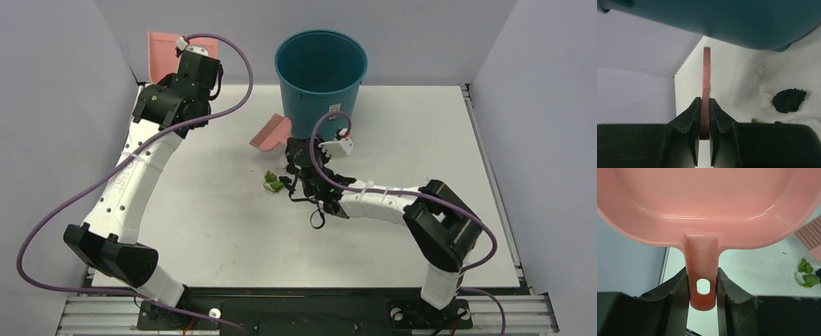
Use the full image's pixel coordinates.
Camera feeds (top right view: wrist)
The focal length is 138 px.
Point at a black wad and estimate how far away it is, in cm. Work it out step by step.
Position in the image: (788, 99)
Edges: (787, 89), (791, 111)
Size in pixels = sqrt((791 - 787)^2 + (111 - 89)^2) = 22 px
True size ≈ 3.5 cm
Depth = focal length * true size / size in pixels = 138 * 3.5 / 22 = 22.0 cm
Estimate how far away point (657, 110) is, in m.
0.672
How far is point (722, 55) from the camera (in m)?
0.408
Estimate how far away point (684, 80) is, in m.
0.635
